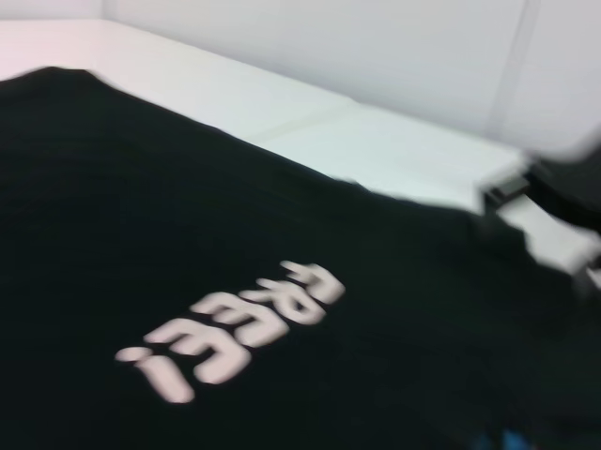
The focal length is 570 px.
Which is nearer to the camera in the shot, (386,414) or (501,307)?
(386,414)

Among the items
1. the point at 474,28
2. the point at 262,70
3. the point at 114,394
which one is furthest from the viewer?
the point at 262,70

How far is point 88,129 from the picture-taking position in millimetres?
574

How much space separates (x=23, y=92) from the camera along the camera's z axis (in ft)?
2.03

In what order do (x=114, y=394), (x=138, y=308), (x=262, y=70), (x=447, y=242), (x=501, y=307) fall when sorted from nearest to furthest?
(x=114, y=394)
(x=138, y=308)
(x=501, y=307)
(x=447, y=242)
(x=262, y=70)

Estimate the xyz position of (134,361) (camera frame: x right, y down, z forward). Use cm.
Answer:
(-8.4, 7.0, 30.4)

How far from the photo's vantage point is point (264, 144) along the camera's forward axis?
651 millimetres

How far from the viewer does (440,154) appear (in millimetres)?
742

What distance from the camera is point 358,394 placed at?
316 mm

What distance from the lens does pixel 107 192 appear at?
470mm

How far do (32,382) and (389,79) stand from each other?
73.4 centimetres

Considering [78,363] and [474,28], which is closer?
[78,363]

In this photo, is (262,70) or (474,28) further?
(262,70)

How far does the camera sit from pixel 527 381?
354 millimetres

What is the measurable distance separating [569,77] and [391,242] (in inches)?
18.15

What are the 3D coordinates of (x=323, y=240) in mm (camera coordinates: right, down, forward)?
(24, 10, 466)

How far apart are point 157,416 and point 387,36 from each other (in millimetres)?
733

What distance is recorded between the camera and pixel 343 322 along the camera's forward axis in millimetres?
373

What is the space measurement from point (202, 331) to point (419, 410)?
13.0cm

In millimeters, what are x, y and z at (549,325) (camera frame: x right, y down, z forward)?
(183, 70, 414)

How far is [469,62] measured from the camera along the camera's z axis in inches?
32.50

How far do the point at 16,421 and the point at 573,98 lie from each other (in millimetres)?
771

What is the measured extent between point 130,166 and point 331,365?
0.946 feet
